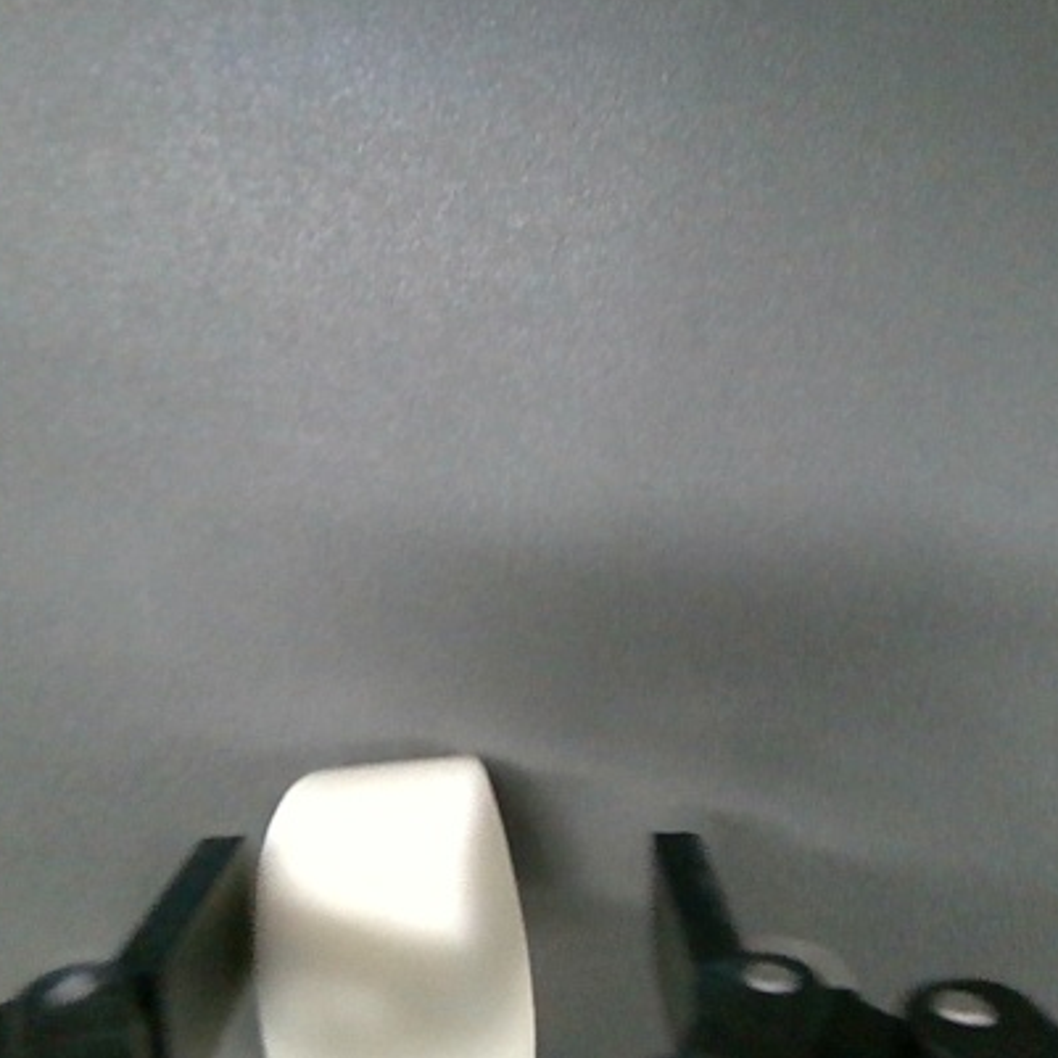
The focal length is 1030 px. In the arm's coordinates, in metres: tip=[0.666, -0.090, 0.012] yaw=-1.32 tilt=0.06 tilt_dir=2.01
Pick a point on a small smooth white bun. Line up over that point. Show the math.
Small smooth white bun: pixel (399, 985)
Spot straight below the gripper: (453, 925)
Gap right in the image ~ -0.005 m
Gap up in the image ~ 0.002 m
Image right, in the arm's axes = (cos(yaw), sin(yaw)) = (cos(-1.32), sin(-1.32)) = (0.248, -0.969)
Image up, in the arm's axes = (-sin(yaw), cos(yaw)) = (0.969, 0.248)
Move = gap right * image right + gap up * image up = -0.005 * (0.248, -0.969) + 0.002 * (0.969, 0.248) = (0.001, 0.005) m
Goal = tip + move = (0.666, -0.090) + (0.001, 0.005) = (0.667, -0.085) m
Length of the move = sqrt(0.001**2 + 0.005**2) = 0.005 m
Lined up to begin with (within 0.02 m)? 0.005 < 0.02, so yes
